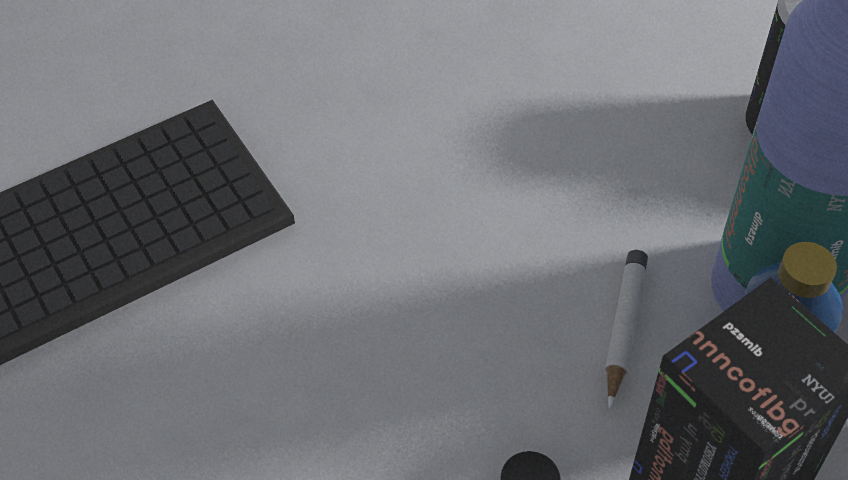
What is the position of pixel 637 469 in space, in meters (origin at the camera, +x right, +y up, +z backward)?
(0.114, -0.123, -0.677)

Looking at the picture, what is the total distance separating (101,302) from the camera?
84.9 centimetres

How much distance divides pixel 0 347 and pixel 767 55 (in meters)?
0.558

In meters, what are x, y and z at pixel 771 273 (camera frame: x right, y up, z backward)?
(0.203, -0.020, -0.742)

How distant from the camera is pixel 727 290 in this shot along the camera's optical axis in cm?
84.0

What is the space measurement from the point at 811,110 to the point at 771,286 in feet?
0.401

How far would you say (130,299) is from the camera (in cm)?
86.0

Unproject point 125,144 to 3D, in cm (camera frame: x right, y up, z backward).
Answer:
(-21.8, 7.0, -92.7)

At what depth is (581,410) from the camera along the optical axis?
2.665 feet

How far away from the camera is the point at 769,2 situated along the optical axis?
1.033 m

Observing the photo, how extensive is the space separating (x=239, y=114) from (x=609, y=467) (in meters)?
0.392

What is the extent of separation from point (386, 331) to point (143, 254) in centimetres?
17.6

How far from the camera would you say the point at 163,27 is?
1.023 meters

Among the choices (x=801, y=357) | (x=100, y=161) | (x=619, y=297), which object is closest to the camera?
(x=801, y=357)

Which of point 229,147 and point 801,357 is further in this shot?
point 229,147

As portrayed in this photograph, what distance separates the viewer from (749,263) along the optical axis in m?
0.800

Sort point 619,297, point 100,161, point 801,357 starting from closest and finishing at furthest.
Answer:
point 801,357
point 619,297
point 100,161

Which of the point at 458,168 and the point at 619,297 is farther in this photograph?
the point at 458,168

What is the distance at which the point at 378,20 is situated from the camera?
102.5 cm

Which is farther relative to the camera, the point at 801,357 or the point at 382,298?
the point at 382,298

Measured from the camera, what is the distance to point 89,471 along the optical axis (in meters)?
0.790

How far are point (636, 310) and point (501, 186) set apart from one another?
0.144m

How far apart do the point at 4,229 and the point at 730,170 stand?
521 millimetres
